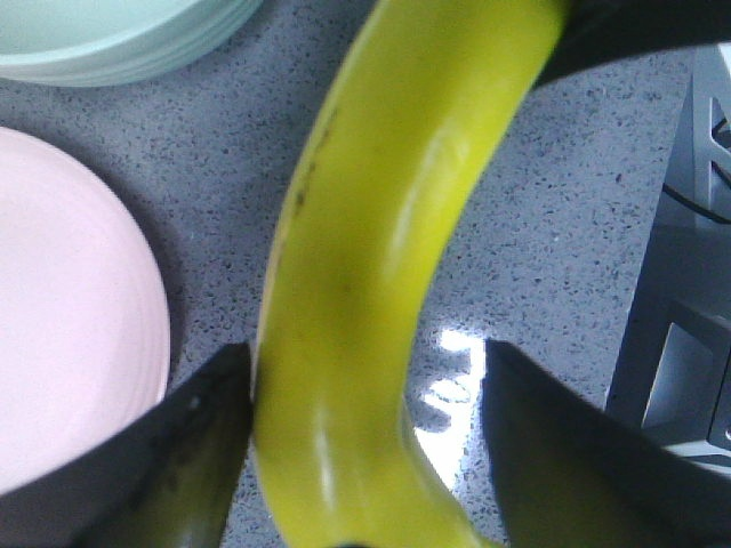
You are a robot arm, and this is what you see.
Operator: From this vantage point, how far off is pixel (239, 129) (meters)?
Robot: I'd say 0.272m.
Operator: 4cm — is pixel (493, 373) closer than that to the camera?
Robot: no
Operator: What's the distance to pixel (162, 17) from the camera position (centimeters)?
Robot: Looks like 17.6cm.
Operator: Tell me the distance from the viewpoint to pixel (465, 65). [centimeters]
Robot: Roughly 9.8cm.
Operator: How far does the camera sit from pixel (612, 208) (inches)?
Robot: Approximately 10.5in.
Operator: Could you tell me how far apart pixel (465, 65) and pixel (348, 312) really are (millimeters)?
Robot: Straight line: 48mm.
